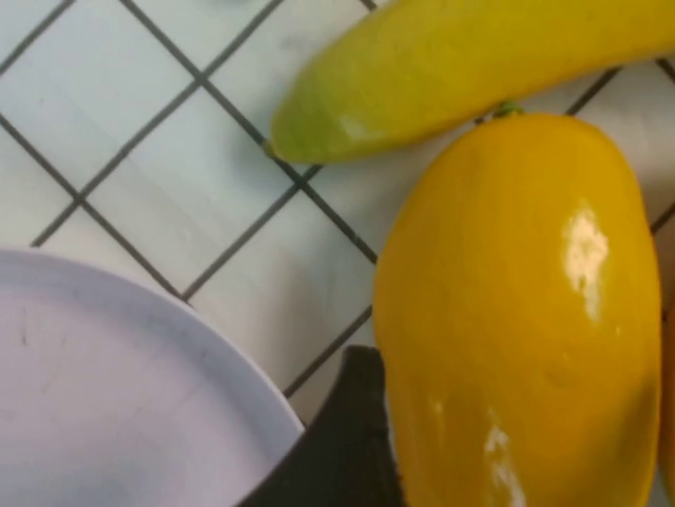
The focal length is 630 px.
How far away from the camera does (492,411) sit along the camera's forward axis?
0.425 feet

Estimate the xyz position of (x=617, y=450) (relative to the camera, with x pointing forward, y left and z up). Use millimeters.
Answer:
(130, -58, -38)

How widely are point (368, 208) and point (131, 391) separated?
3.40 inches

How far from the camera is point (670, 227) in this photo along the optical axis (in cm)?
18.2

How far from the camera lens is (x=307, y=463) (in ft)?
0.231

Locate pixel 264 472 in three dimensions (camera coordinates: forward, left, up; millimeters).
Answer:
(68, 7, -22)

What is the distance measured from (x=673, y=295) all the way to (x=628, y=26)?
0.078 metres

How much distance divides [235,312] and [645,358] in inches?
4.20

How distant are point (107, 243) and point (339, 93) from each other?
0.081m

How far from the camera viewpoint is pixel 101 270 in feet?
0.548

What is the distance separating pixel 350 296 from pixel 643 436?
83 mm

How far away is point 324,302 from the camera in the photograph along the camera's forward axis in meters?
0.185

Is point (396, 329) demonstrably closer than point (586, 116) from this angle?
Yes

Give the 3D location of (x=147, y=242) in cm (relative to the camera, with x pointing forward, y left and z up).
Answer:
(18.4, 5.4, 0.6)

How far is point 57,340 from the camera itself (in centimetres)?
18.4

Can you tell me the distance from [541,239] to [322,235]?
7.1 cm

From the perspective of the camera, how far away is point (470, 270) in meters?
0.133

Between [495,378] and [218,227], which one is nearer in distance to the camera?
[495,378]

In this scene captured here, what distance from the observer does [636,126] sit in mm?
181

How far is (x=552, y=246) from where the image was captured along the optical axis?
0.423ft

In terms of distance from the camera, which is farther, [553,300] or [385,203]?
[385,203]
